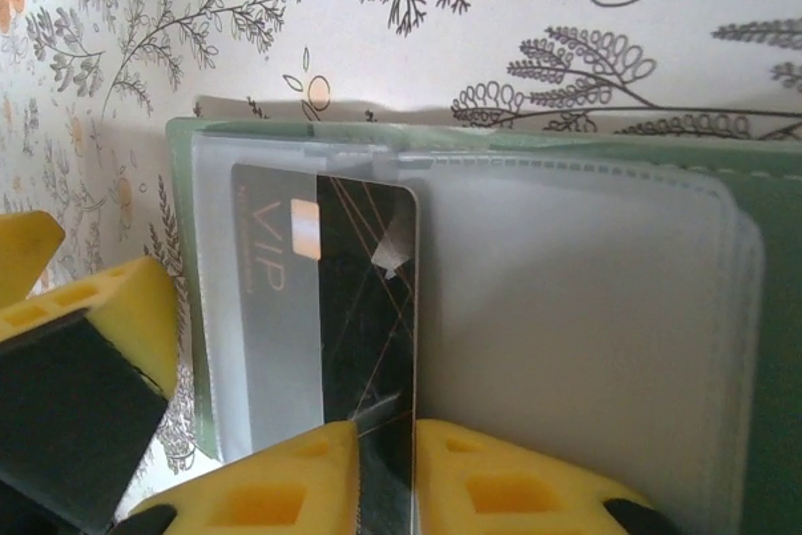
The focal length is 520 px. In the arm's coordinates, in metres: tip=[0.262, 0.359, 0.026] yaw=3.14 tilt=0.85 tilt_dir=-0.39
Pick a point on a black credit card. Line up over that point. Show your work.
Black credit card: pixel (337, 326)
Going straight down, the gripper lands at: (403, 435)
Error right in the picture ≈ -0.017 m
Error up in the picture ≈ 0.017 m
Picture right, in the arm's axes = (cos(yaw), sin(yaw)) = (cos(3.14), sin(3.14)) = (-1.000, 0.002)
Picture up, in the arm's axes = (-sin(yaw), cos(yaw)) = (-0.002, -1.000)
Move = error right × picture right + error up × picture up = -0.017 × (-1.000, 0.002) + 0.017 × (-0.002, -1.000) = (0.017, -0.017) m
New position = tip + move = (0.262, 0.359) + (0.017, -0.017) = (0.279, 0.342) m
Distance to move = √(0.017² + (-0.017)²) = 0.024 m
Lined up before moving (within 0.02 m)? 0.024 ≥ 0.02, so no
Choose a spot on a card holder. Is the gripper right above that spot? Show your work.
Card holder: pixel (483, 140)
Going straight down, the gripper lands at: (403, 435)
Error right in the picture ≈ 0.016 m
Error up in the picture ≈ 0.053 m
Picture right, in the arm's axes = (cos(yaw), sin(yaw)) = (cos(3.14), sin(3.14)) = (-1.000, 0.002)
Picture up, in the arm's axes = (-sin(yaw), cos(yaw)) = (-0.002, -1.000)
Move = error right × picture right + error up × picture up = 0.016 × (-1.000, 0.002) + 0.053 × (-0.002, -1.000) = (-0.016, -0.053) m
New position = tip + move = (0.262, 0.359) + (-0.016, -0.053) = (0.246, 0.306) m
Distance to move = √((-0.016)² + (-0.053)²) = 0.055 m
Lined up (within 0.02 m)? 0.055 ≥ 0.02, so no
